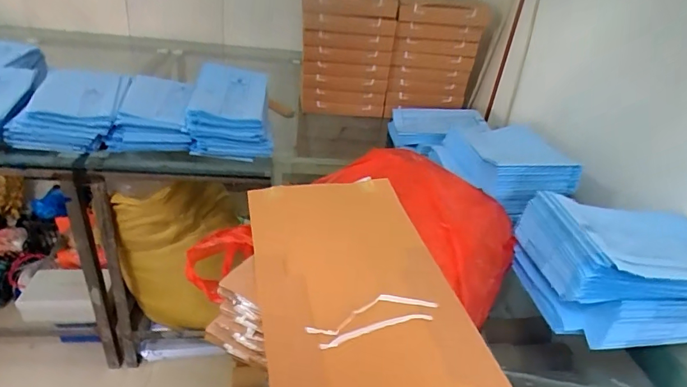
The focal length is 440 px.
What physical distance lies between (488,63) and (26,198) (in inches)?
88.86

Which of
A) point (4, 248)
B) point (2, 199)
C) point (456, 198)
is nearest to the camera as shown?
point (456, 198)

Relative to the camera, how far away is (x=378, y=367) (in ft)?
1.807

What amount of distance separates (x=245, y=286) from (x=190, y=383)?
1128 mm

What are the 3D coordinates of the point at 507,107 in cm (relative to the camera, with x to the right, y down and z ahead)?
(53.1, -27.9, 141.2)

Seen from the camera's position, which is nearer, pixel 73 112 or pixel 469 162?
pixel 469 162

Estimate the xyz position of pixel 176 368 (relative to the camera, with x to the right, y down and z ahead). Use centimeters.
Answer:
(-62.0, 65.2, 161.8)

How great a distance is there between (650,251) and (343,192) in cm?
53.0

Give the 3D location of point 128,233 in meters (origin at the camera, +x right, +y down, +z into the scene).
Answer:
(-0.691, 0.128, 1.385)

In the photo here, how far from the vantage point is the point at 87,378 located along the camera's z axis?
1.604 m

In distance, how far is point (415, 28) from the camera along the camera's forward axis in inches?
48.54

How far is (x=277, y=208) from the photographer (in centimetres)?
88.9

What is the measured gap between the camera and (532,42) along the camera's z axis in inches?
50.83

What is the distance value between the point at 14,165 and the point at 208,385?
3.200 feet

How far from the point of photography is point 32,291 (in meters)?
1.536

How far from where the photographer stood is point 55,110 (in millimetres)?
1205

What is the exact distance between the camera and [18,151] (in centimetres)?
120.1

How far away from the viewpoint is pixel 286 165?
1168 millimetres

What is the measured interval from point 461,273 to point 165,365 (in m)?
1.312

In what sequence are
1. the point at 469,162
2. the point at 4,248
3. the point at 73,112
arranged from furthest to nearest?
the point at 4,248, the point at 73,112, the point at 469,162

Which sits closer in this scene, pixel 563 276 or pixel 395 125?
pixel 563 276

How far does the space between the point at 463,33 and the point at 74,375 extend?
178.9 centimetres
